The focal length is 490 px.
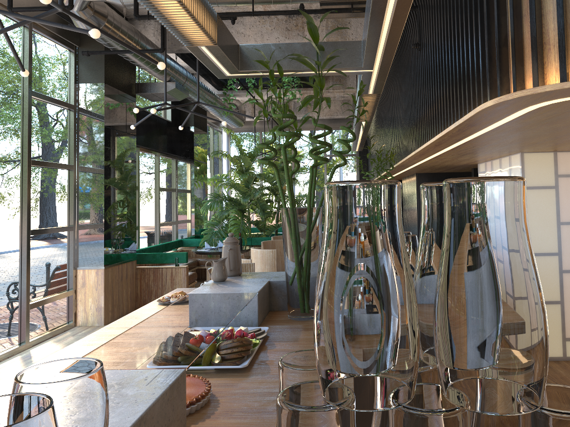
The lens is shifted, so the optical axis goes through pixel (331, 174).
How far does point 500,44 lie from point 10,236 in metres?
5.50

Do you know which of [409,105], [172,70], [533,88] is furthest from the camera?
[172,70]

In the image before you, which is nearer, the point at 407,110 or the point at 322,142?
the point at 322,142

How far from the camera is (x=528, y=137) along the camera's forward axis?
142 inches

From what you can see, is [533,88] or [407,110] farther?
[407,110]

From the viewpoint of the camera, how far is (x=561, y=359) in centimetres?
476

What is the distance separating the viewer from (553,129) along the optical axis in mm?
3207

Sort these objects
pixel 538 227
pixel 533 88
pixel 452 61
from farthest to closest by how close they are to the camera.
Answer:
pixel 538 227 > pixel 452 61 > pixel 533 88

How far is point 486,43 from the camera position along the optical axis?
2428mm

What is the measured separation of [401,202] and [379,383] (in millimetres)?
167

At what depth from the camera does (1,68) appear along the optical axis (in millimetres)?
5359

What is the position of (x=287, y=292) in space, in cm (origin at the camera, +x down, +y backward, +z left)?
(55, -230, 21)

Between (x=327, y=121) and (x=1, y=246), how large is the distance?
10420 millimetres

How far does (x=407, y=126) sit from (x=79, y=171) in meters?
4.44

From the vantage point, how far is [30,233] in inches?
224

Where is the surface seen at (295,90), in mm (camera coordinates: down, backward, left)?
(-1719, -10140, 747)

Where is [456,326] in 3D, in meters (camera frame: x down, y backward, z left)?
(0.14, -0.44, -0.11)

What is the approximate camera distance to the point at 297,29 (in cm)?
746

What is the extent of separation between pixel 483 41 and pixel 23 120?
17.6 ft

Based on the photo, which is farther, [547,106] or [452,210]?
[547,106]

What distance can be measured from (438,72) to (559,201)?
2.14 m

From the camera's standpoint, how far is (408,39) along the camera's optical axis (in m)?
5.19

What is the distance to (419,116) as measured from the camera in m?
4.55
